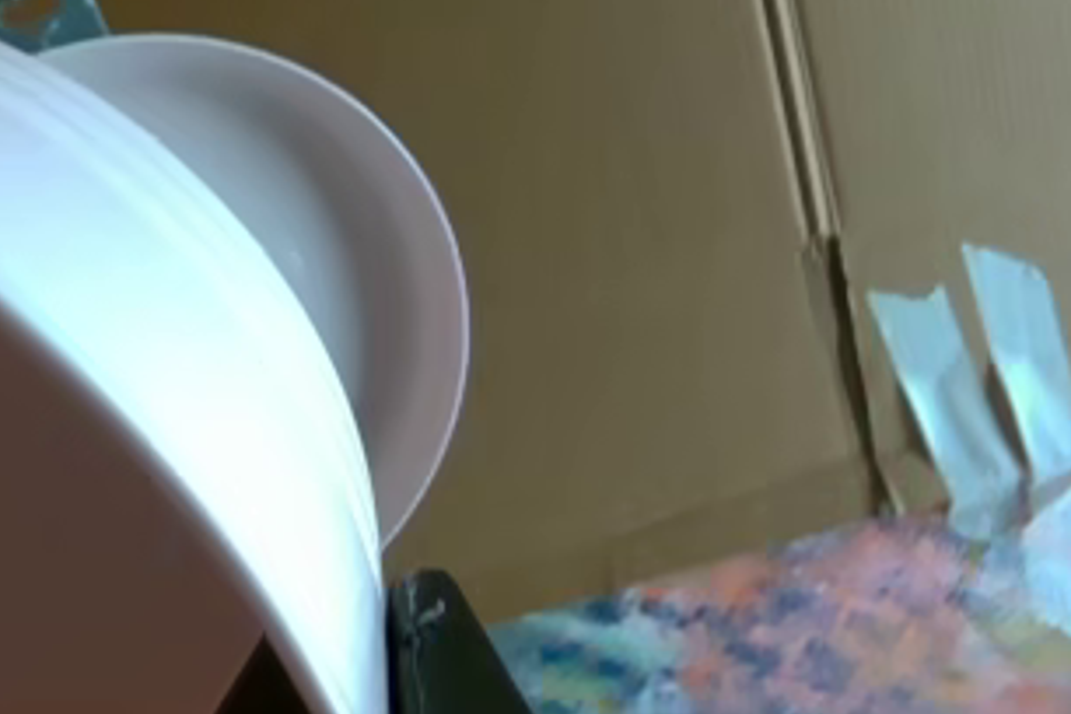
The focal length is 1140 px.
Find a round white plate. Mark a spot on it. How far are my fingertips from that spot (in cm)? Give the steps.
Where the fingertips would meet: pixel (365, 615), depth ≈ 9.5 cm
Round white plate: pixel (299, 159), depth ≈ 33.0 cm
Ahead = object depth − fingertip depth = 33.0 − 9.5 = 23.5 cm
Right of the fingertips ≈ -2.2 cm
Down from the fingertips ≈ -4.9 cm
Total distance = √(ahead² + right² + down²) = √(23.5² + (-2.2)² + (-4.9)²) = 24.1 cm
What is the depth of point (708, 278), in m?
0.734
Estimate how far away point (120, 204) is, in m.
0.084
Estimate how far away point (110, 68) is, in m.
0.326
